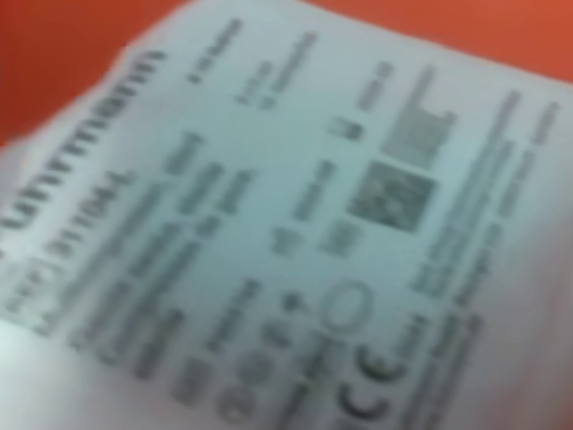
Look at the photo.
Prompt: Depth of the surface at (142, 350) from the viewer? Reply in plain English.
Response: The surface at (142, 350) sits 9.7 cm from the camera.

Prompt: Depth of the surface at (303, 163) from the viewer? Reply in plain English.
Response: The surface at (303, 163) sits 11.1 cm from the camera.

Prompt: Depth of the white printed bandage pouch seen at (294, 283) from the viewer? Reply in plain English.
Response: The white printed bandage pouch seen at (294, 283) sits 10.1 cm from the camera.

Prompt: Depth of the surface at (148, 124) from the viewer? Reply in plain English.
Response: The surface at (148, 124) sits 11.6 cm from the camera.

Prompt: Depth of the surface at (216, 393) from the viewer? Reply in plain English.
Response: The surface at (216, 393) sits 9.4 cm from the camera.

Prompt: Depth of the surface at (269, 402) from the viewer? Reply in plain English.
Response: The surface at (269, 402) sits 9.3 cm from the camera.

